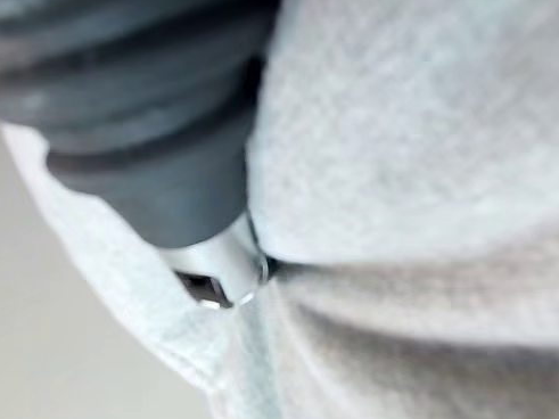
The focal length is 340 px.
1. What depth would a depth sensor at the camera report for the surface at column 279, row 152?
67 millimetres
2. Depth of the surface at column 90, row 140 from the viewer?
57 millimetres
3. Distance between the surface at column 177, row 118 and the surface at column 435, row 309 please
55 millimetres
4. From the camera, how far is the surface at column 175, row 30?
53 millimetres
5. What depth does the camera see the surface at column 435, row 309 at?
60 millimetres
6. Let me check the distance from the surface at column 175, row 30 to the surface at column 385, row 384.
72 millimetres
